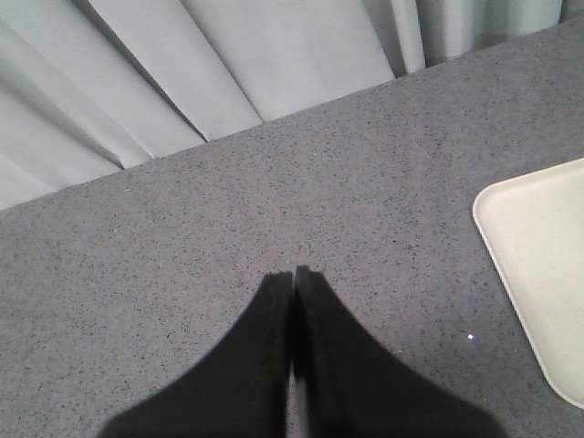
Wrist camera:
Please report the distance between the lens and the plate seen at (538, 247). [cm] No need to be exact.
43 centimetres
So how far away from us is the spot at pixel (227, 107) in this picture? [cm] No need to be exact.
61 centimetres
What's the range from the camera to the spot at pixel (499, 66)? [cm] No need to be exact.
56 centimetres
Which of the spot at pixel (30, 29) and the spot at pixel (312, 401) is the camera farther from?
the spot at pixel (30, 29)
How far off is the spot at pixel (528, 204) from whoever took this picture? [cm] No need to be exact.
45 centimetres
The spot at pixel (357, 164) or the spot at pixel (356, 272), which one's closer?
the spot at pixel (356, 272)
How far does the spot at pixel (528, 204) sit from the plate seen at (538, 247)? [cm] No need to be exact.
5 centimetres
